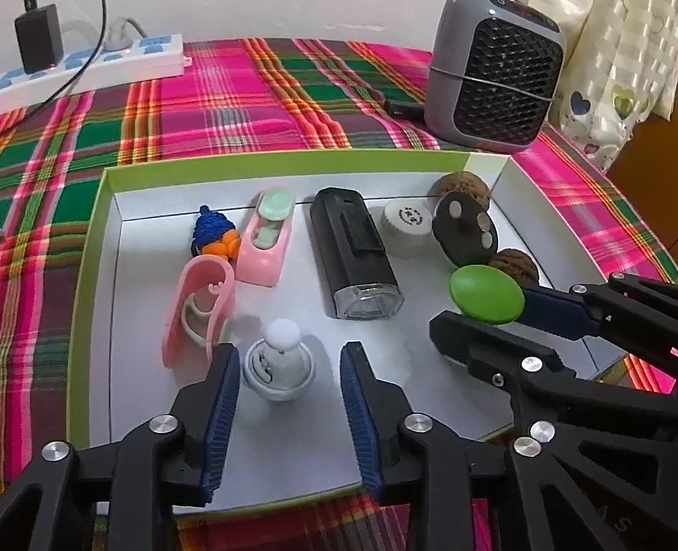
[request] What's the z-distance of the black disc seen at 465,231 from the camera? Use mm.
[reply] That's 183 mm.
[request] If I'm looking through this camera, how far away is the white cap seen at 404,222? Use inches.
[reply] Around 7 in.
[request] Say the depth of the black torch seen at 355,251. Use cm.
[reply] 16 cm.
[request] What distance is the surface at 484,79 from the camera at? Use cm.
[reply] The camera is 23 cm from the surface at 484,79.
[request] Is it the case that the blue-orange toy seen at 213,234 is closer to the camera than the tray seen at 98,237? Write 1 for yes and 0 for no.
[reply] 0
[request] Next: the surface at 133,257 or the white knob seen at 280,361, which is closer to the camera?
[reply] Should be the white knob seen at 280,361.
